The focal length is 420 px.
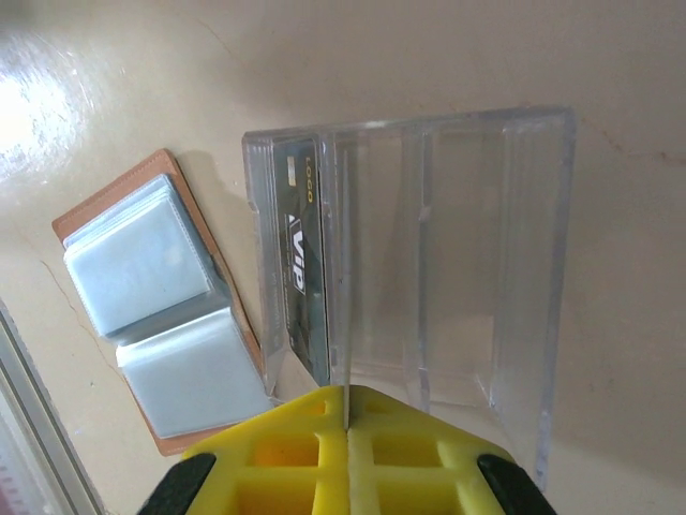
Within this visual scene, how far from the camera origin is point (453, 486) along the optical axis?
5.7 centimetres

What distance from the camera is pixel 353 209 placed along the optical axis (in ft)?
0.568

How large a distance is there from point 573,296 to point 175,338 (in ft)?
0.629

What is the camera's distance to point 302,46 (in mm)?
172

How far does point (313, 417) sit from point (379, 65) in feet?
0.447

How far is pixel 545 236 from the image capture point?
0.496 ft

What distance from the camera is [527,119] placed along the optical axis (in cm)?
14.6

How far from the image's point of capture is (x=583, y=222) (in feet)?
0.485

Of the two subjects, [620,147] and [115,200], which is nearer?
[620,147]

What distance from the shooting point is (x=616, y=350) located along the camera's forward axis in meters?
0.153

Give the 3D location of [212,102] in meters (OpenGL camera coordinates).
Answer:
(-0.060, 0.072, -0.195)

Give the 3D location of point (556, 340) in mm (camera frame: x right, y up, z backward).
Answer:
(83, -32, -160)

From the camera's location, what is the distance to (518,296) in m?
0.160

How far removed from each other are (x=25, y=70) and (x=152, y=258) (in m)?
0.136

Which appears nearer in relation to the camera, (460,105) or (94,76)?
(460,105)

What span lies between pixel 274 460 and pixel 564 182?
0.131m

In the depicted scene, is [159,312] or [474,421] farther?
[159,312]

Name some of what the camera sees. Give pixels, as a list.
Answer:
- clear box (450, 247)
